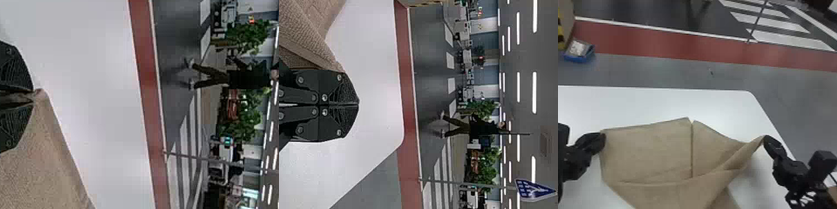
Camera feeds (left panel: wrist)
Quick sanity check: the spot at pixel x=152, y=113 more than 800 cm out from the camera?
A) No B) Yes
A) No
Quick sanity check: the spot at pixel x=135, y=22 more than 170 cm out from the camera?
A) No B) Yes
B) Yes
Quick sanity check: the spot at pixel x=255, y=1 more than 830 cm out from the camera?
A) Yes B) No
A) Yes
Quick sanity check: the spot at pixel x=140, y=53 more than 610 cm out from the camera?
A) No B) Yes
A) No
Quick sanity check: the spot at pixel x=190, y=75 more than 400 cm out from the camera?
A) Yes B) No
A) Yes
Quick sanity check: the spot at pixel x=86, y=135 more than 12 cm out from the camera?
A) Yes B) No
A) Yes
